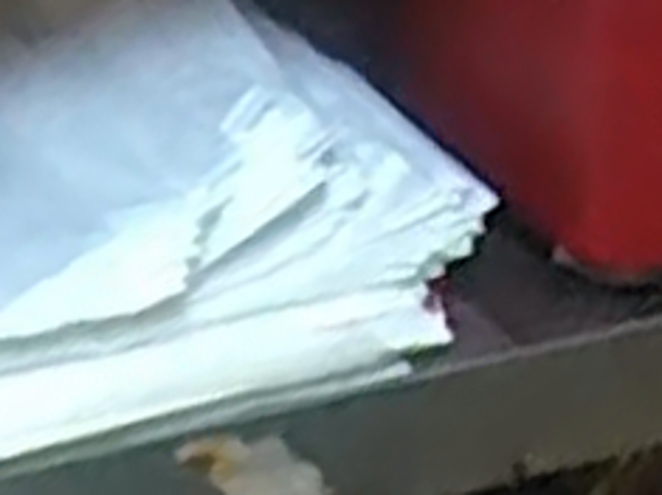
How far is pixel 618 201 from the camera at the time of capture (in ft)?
1.819

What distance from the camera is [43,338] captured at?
19.83 inches

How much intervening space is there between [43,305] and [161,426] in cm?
4.2

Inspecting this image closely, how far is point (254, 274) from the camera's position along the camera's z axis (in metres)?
0.525

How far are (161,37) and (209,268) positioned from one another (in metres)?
0.105

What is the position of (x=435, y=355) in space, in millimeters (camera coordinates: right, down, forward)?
(28, 29, 539)

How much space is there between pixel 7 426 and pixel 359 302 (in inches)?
3.85

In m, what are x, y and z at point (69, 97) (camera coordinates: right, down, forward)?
(-0.073, -0.042, 0.579)

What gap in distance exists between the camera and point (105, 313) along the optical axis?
505 millimetres

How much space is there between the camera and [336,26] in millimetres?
746

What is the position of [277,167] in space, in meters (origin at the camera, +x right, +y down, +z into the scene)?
(-0.013, -0.021, 0.521)

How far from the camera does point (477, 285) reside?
0.576 meters

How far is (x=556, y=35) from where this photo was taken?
0.547m

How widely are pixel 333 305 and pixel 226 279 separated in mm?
32

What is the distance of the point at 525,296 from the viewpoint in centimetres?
57.3

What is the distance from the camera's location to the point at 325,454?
0.534 metres
